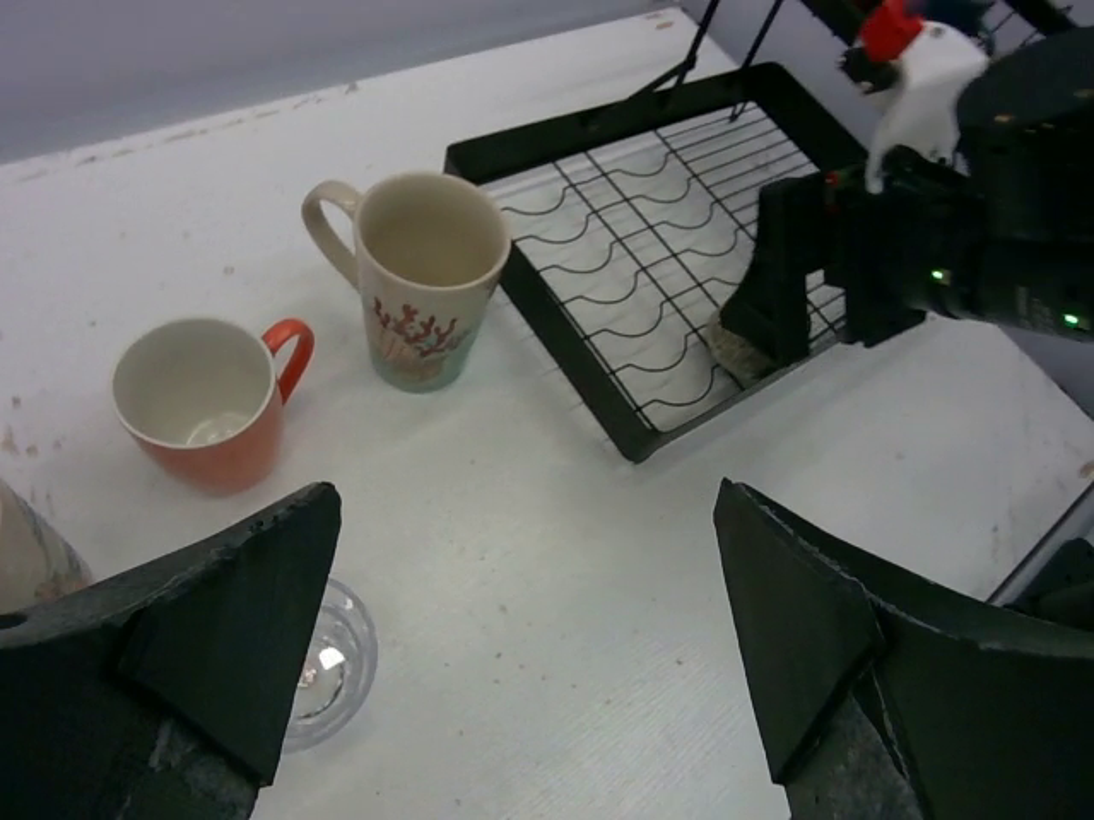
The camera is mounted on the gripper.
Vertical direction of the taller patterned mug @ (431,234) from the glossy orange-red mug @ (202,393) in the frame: up
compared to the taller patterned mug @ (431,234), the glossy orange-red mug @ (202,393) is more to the left in this shot.
